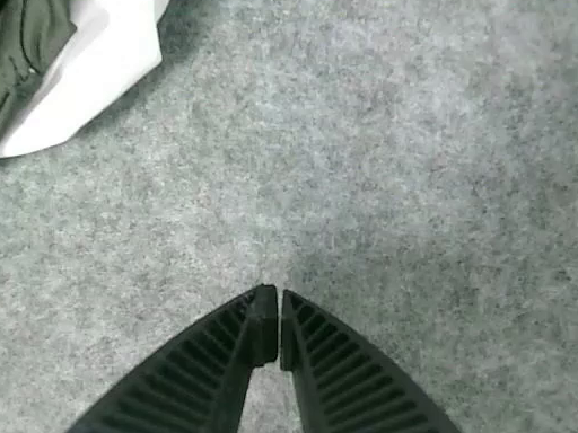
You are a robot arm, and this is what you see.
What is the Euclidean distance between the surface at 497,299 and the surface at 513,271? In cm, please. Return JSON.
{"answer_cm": 0.8}
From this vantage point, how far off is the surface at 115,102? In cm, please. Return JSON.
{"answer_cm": 15.2}
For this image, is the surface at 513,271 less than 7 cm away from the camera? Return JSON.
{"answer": false}
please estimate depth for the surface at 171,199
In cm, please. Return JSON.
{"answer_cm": 14.7}
